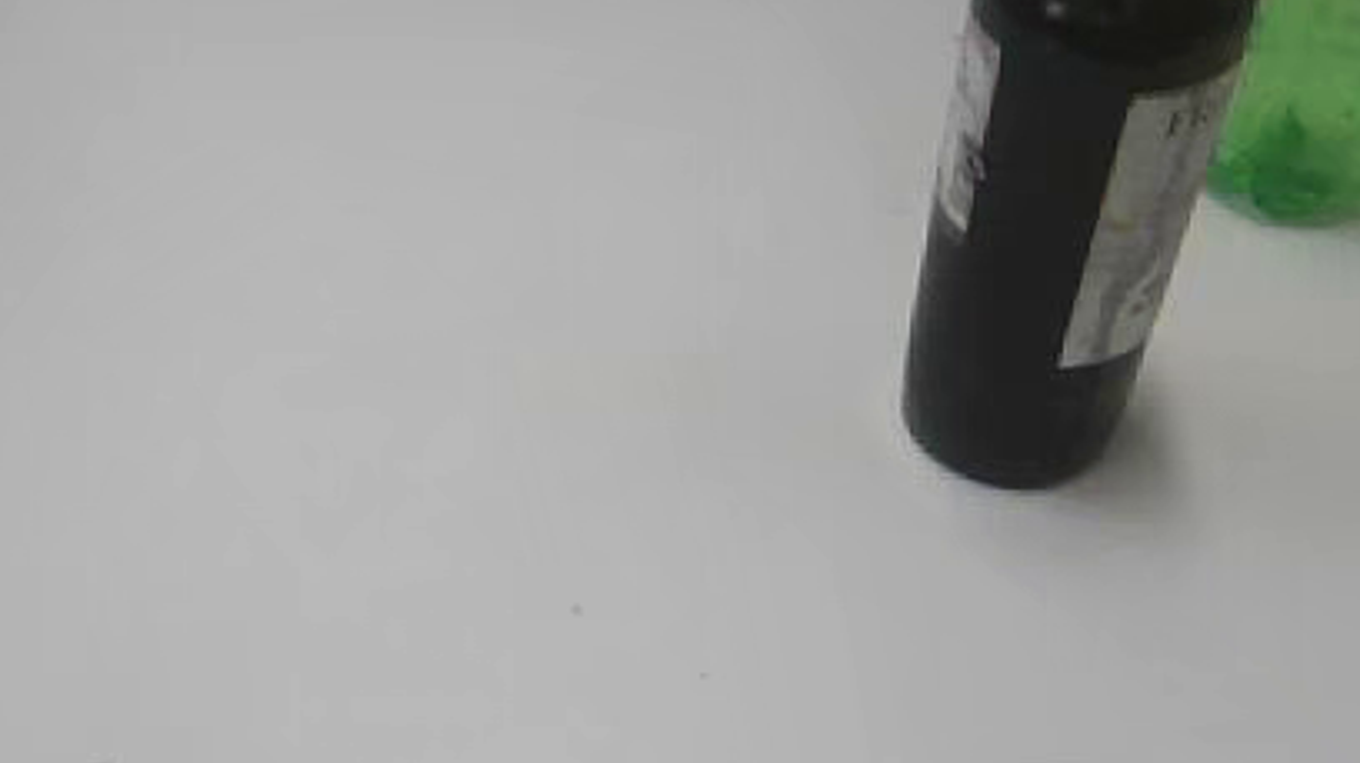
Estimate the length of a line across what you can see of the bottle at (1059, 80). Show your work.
Actual size ~ 5.6 cm
Endpoints: (961, 53), (1218, 125)
Size in the image = sqrt((1218 - 961)**2 + (125 - 53)**2) = 267 px
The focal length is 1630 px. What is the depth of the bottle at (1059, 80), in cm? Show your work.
Distance from the camera = focal length * actual size / size in the image = 1630 * 5.6 / 267 = 34.2 cm
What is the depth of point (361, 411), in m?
0.46
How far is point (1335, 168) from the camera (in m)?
0.48
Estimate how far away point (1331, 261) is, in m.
0.49
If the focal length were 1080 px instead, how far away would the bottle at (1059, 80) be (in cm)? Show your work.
Distance from the camera = focal length * actual size / size in the image = 1080 * 5.6 / 267 = 22.7 cm
